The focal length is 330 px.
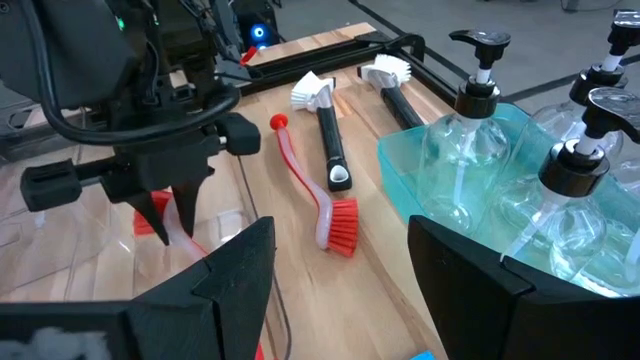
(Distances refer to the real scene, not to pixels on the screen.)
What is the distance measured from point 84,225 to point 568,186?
514mm

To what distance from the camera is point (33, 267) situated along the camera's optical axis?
0.383m

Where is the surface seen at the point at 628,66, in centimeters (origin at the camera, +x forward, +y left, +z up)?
(194.3, -187.2, 66.8)

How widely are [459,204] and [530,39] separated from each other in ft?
8.490

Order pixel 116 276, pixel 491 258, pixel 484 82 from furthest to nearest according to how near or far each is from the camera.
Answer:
pixel 116 276, pixel 484 82, pixel 491 258

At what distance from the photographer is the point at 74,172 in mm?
225

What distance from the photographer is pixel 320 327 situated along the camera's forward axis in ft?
0.991

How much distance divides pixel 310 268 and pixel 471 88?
9.04 inches

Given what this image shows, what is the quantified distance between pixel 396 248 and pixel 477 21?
291.0cm

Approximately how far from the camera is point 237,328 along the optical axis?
69 mm

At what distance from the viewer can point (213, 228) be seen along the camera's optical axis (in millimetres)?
397

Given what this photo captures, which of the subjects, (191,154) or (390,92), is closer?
(191,154)

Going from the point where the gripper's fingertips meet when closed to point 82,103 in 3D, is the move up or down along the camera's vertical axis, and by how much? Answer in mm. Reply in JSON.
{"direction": "up", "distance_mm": 58}

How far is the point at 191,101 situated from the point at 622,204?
600mm

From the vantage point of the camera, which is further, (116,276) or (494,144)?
(116,276)

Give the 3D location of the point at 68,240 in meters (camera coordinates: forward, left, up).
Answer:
(0.407, 0.317, -0.080)

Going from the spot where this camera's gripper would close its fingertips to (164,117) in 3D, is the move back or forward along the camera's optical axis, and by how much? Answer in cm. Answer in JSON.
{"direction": "forward", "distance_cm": 11.0}

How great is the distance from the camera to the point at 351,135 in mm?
494

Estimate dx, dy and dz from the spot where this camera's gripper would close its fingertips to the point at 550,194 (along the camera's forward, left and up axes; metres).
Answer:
(0.094, -0.136, 0.008)

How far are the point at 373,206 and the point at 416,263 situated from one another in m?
0.297

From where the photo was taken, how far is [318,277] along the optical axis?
338 millimetres

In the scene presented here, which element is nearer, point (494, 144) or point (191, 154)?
point (191, 154)

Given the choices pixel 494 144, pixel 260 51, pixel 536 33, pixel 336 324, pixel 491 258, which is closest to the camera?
pixel 491 258

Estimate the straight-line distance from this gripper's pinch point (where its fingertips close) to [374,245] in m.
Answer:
0.260

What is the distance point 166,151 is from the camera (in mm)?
220

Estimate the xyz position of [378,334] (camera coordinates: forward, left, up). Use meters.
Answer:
(0.293, -0.054, -0.142)

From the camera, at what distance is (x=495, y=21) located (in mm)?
2600
